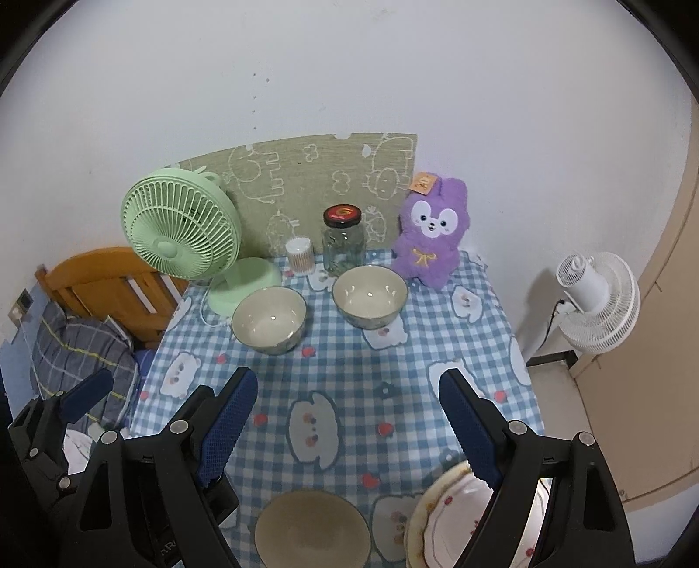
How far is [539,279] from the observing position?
27.29 inches

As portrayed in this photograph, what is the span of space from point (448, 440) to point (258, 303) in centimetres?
38.0

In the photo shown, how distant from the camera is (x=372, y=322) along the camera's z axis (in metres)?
0.418

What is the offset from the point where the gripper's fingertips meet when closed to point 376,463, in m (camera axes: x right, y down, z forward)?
(0.038, 0.187, 0.189)

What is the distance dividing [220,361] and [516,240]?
2.429 ft

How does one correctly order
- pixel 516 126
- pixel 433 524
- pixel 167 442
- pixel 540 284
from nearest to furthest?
pixel 167 442, pixel 433 524, pixel 516 126, pixel 540 284

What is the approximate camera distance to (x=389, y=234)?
1.961 feet

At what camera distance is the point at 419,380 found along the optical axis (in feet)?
1.319

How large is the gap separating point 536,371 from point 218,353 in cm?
141.4

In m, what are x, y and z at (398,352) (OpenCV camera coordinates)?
(0.084, 0.089, 0.440)

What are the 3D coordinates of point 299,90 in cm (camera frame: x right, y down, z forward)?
(-8.6, -37.0, 36.4)

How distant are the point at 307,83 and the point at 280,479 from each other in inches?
24.75

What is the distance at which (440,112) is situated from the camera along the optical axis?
392 millimetres

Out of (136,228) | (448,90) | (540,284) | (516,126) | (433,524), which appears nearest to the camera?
(433,524)

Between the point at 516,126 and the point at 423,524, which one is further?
the point at 516,126

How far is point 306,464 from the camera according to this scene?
0.321m

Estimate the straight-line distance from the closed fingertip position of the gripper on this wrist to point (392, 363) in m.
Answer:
0.315

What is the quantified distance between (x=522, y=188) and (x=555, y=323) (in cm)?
37.8

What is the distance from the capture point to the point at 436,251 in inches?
19.16

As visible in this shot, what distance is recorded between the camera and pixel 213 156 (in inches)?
17.45

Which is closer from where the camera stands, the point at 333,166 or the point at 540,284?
the point at 333,166

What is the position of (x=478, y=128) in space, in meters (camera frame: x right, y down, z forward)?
(0.257, -0.337, 0.404)

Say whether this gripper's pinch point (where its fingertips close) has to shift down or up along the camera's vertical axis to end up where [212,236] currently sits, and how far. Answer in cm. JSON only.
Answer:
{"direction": "up", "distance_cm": 12.6}

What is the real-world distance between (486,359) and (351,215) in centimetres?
35.5

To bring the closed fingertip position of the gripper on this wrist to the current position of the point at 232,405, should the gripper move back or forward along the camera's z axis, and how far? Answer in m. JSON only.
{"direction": "back", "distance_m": 0.042}

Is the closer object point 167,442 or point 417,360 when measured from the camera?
point 167,442

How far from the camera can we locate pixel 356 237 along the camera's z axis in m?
0.504
